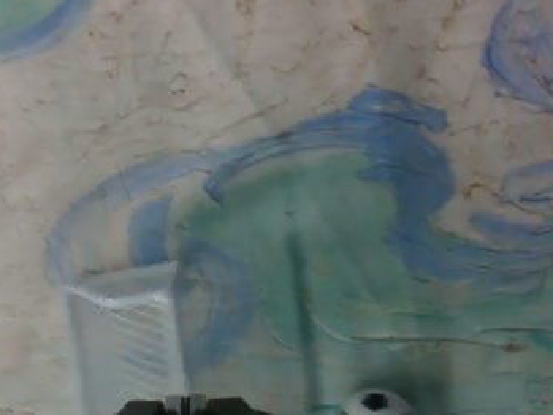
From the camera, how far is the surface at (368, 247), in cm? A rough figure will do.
33 centimetres

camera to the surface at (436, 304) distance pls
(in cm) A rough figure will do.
34 centimetres

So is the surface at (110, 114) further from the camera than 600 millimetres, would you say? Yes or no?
no

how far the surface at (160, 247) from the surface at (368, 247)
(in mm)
95 millimetres

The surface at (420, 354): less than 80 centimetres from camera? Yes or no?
yes

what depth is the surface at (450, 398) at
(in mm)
339 millimetres

